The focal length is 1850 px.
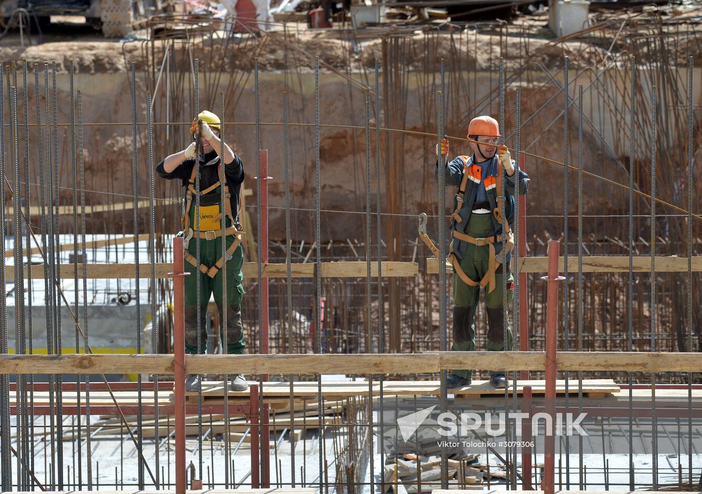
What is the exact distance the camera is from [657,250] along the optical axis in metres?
26.2

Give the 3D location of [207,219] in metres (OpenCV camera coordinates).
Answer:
(-1.04, -0.20, 13.42)

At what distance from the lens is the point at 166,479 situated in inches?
686

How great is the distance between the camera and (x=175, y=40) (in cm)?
2986

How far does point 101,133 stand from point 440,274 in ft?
88.0

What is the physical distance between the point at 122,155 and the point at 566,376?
25.4 m

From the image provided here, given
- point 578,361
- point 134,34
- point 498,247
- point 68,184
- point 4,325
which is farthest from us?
point 134,34

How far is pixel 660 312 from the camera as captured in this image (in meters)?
25.0

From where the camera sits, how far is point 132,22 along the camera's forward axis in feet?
130

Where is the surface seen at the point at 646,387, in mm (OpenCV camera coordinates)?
(2285, 1086, 14311)

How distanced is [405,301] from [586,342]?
8.08ft

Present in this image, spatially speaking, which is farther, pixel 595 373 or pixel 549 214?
pixel 549 214

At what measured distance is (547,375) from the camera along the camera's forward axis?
8.91m

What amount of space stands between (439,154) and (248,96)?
24793mm

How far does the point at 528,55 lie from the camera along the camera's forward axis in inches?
1165

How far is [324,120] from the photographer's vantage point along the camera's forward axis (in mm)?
34222

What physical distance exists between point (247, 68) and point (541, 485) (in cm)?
1837

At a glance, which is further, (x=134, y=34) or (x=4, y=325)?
(x=134, y=34)

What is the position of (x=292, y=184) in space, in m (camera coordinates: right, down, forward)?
(-1.09, -1.15, 34.13)

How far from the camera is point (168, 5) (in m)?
43.0

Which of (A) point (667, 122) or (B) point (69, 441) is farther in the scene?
(A) point (667, 122)

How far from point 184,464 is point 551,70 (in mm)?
25399

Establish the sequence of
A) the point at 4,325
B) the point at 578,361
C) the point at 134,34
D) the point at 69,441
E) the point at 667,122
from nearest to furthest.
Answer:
the point at 578,361 → the point at 4,325 → the point at 69,441 → the point at 667,122 → the point at 134,34
